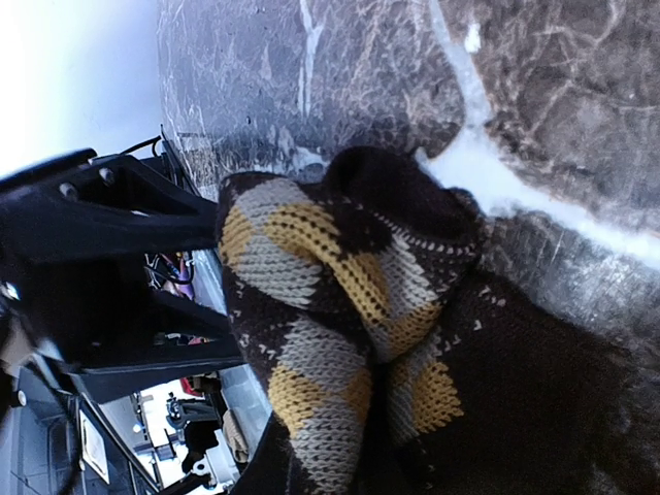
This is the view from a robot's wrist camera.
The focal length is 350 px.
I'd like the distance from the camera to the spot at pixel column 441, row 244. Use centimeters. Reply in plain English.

The distance from the camera to the spot at pixel column 441, row 244 is 6.2 centimeters.

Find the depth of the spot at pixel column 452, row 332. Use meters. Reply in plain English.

The estimated depth of the spot at pixel column 452, row 332 from the camera is 0.063 meters.

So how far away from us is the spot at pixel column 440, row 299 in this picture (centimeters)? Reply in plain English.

The spot at pixel column 440, row 299 has a depth from the camera of 6.3 centimeters.

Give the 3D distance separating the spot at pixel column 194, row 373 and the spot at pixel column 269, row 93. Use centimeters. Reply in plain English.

In the real scene, the spot at pixel column 194, row 373 and the spot at pixel column 269, row 93 are separated by 11.3 centimeters, point to point.

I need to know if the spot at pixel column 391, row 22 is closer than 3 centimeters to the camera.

no

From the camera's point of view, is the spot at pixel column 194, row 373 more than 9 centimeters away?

yes

